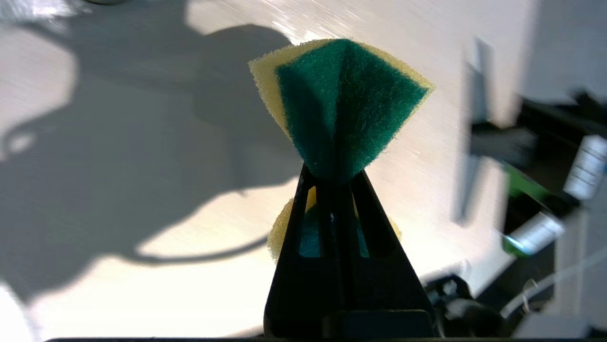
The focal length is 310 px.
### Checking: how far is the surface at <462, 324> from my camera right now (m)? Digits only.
0.536

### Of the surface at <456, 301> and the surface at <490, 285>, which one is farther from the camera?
surface at <490, 285>

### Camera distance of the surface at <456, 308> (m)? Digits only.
0.561

